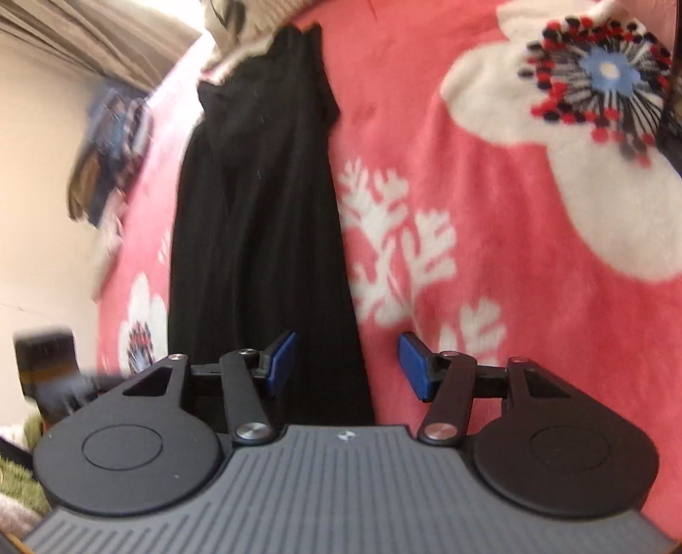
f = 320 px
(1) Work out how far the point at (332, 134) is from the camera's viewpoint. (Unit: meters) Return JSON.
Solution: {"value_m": 0.22}
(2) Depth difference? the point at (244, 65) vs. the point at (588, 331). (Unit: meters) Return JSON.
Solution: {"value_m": 0.22}
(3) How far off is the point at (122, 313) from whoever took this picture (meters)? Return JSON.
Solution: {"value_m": 0.42}
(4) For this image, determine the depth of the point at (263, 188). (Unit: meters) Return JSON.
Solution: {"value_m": 0.23}
